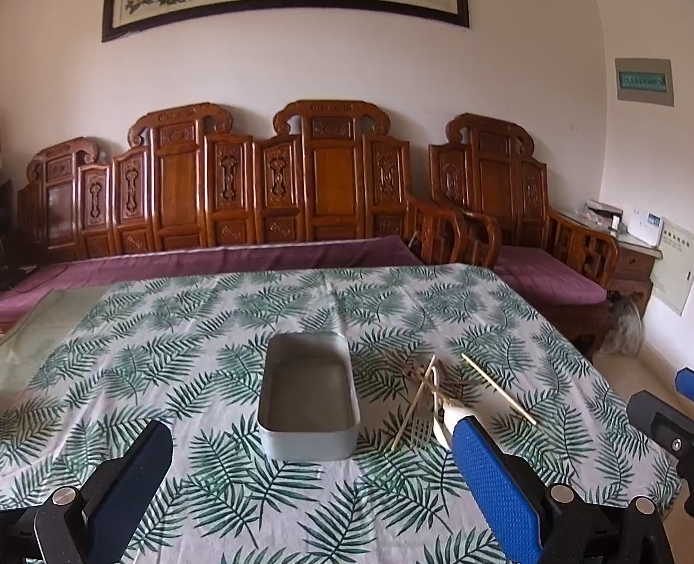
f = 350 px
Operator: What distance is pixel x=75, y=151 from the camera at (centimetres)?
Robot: 126.0
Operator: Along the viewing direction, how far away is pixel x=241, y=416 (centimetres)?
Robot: 43.2
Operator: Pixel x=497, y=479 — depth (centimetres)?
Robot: 8.1
